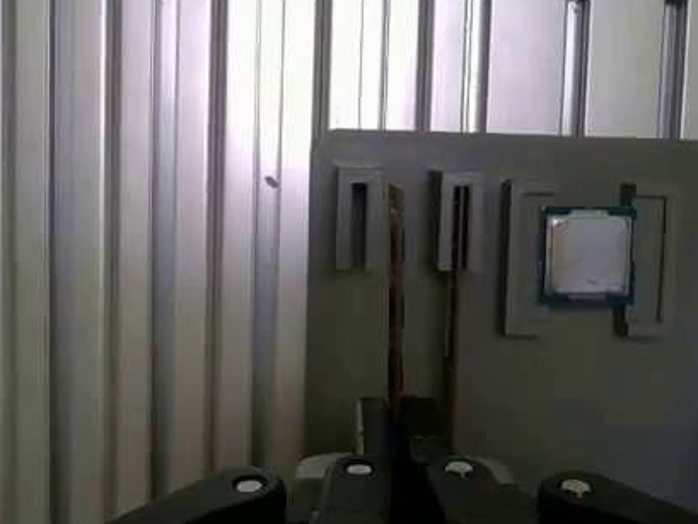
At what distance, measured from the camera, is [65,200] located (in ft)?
0.833

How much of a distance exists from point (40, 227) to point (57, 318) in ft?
0.117

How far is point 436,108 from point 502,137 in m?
0.028

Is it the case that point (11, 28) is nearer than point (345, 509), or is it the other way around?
point (345, 509)

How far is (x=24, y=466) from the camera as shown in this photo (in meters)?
0.267

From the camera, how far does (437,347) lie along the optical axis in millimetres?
262

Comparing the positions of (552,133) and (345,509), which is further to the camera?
(552,133)

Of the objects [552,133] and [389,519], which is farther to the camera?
[552,133]

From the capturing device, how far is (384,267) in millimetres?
257

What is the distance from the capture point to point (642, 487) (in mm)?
275

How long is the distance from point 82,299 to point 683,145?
9.41 inches

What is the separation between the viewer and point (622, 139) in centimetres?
25.8

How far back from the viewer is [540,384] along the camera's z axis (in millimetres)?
267

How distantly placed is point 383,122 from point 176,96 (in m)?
0.079

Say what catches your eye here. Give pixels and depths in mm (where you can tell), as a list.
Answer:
- ram [396,292]
- grey holder tray [593,413]: 270 mm
- processor chip [591,255]: 250 mm

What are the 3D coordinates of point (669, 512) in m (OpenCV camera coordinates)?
(0.050, 0.039, 0.107)

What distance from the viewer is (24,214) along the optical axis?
0.253 metres

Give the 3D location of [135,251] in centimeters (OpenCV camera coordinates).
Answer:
(-8.2, -0.4, 25.8)
